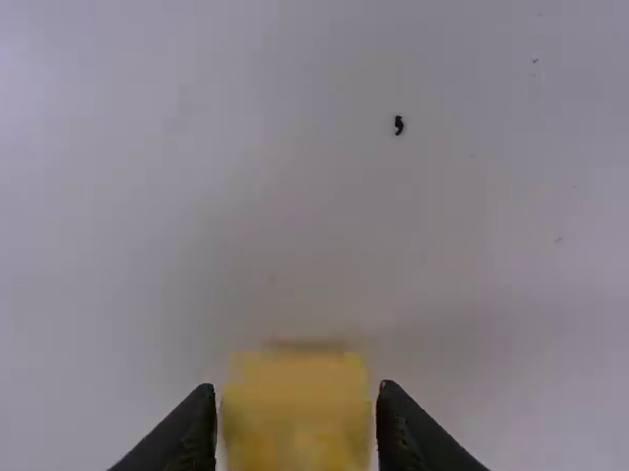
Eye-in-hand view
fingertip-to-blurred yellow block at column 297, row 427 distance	0.015 m
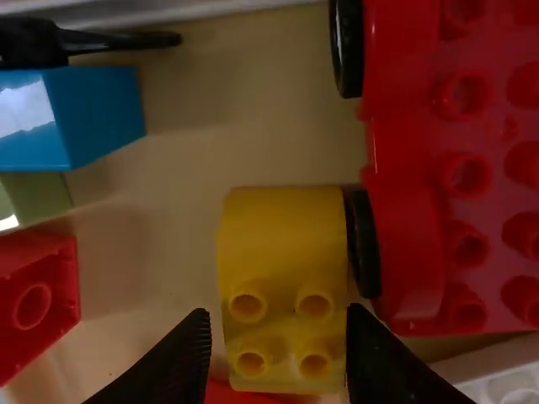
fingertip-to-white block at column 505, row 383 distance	0.065 m
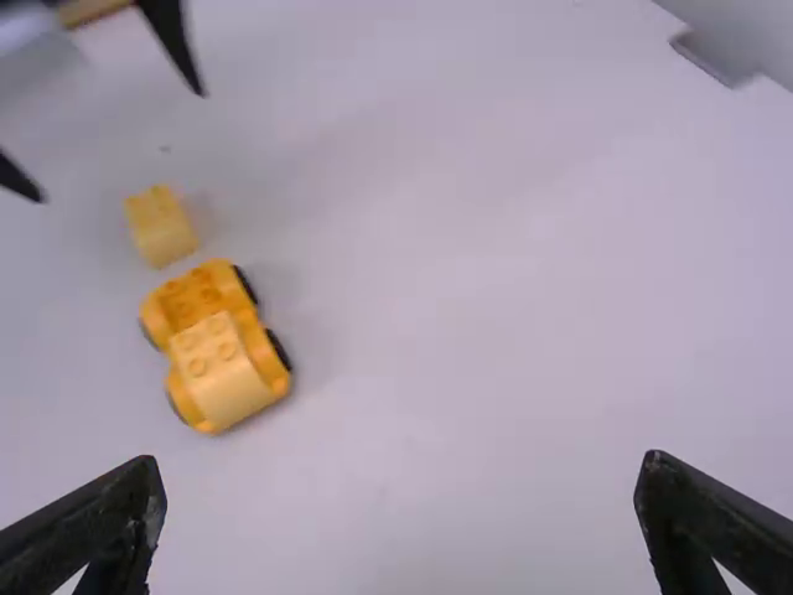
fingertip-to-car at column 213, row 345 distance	0.174 m
